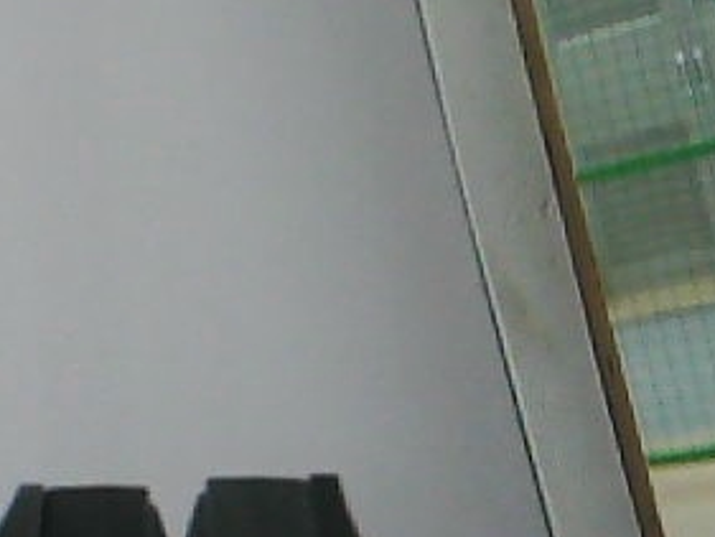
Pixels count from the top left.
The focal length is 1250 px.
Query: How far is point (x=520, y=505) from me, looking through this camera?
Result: around 20.2 in
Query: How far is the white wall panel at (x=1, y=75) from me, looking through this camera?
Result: around 21.5 in
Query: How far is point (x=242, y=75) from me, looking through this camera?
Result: around 21.0 in
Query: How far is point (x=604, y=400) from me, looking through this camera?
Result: around 19.6 in
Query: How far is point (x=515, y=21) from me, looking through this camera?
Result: around 19.9 in
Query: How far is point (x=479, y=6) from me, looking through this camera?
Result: around 20.3 in
